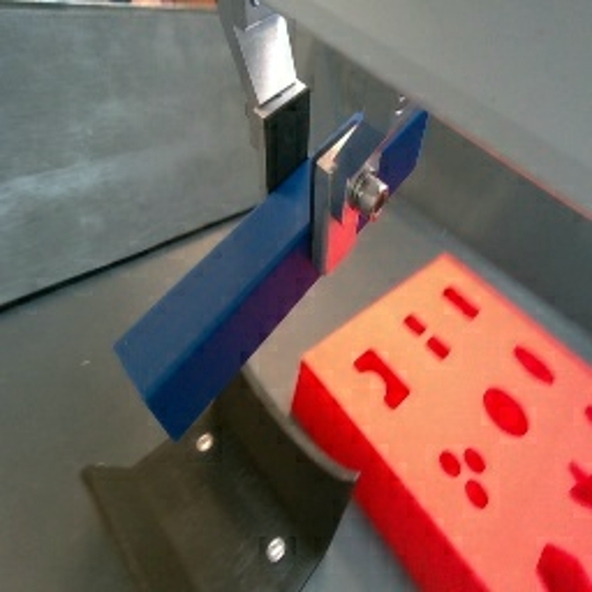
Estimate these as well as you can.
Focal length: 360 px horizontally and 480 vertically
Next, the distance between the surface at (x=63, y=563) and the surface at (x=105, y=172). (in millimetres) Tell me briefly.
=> Straight line: 274 mm.
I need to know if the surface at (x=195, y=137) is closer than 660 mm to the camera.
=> yes
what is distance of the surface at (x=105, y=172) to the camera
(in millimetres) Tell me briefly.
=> Close to 372 mm.
